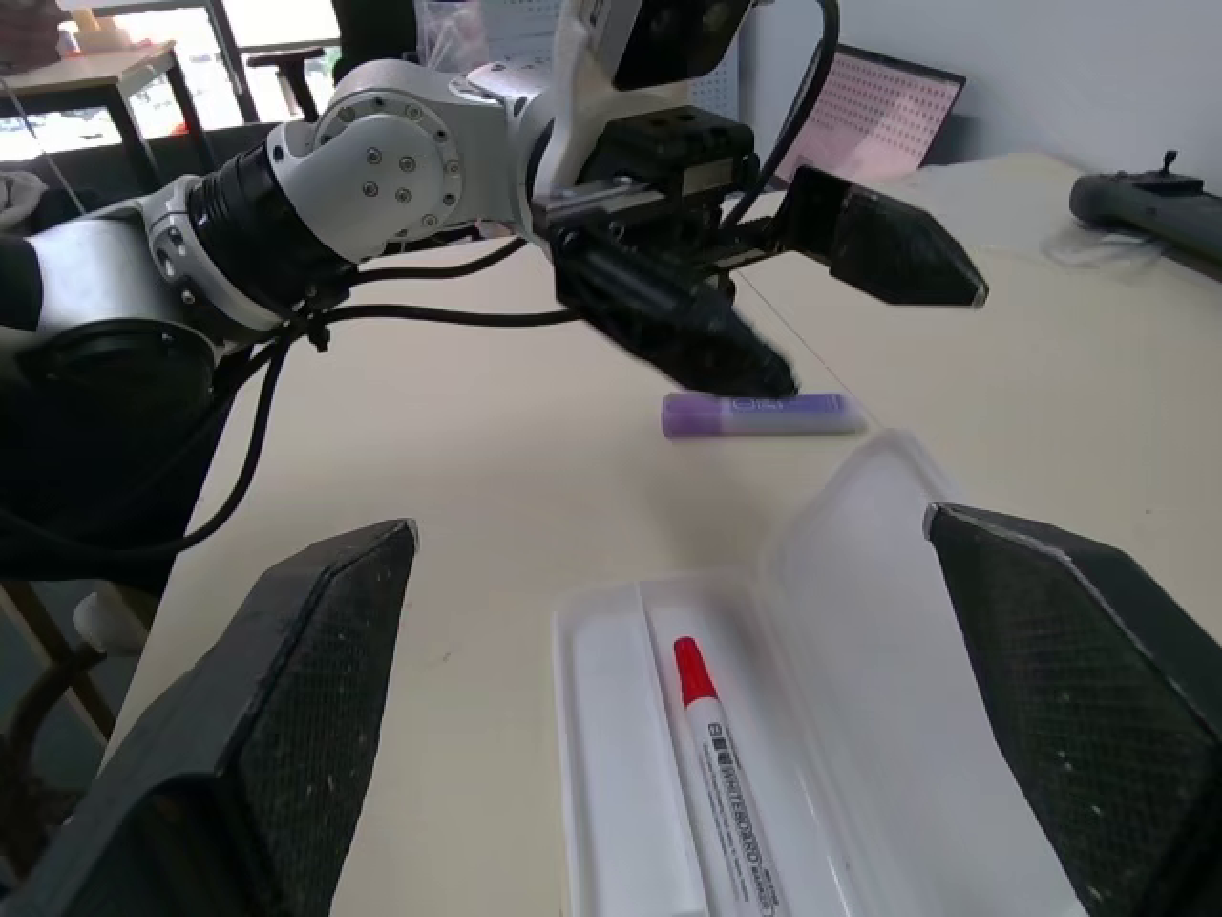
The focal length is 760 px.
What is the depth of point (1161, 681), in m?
0.06
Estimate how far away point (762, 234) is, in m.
0.26
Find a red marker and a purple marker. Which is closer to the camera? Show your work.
Red marker: at (749, 860), depth ≈ 24.0 cm
Purple marker: at (690, 415), depth ≈ 44.1 cm
Depths: 24.0 < 44.1
Answer: red marker
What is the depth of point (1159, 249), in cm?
59.1
